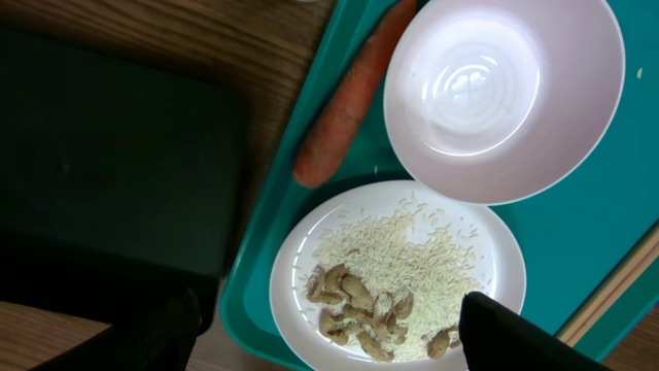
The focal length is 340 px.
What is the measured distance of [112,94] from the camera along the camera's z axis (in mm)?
221

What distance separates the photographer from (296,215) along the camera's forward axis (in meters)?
0.246

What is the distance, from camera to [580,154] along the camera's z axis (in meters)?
0.179

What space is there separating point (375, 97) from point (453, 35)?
58mm

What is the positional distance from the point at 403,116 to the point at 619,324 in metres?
0.244

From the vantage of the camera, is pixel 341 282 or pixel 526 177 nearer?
pixel 526 177

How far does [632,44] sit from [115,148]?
13.42 inches

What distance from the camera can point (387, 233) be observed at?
0.793ft

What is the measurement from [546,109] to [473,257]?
11.3 cm

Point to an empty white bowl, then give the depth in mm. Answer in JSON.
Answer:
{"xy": [505, 94], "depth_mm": 212}

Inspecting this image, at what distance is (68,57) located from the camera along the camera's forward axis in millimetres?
213

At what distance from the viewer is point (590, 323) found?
0.269 meters

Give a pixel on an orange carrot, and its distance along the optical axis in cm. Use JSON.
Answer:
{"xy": [340, 107], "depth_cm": 19.7}

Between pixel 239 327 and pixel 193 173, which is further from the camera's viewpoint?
pixel 239 327

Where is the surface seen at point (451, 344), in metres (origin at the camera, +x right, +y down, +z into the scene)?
(0.100, 0.131, 0.275)

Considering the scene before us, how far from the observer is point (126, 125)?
0.227 meters

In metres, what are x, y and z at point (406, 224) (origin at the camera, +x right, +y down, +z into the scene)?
(0.054, 0.027, 0.242)

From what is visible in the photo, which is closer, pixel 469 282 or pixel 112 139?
pixel 112 139

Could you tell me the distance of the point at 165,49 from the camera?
0.702 feet
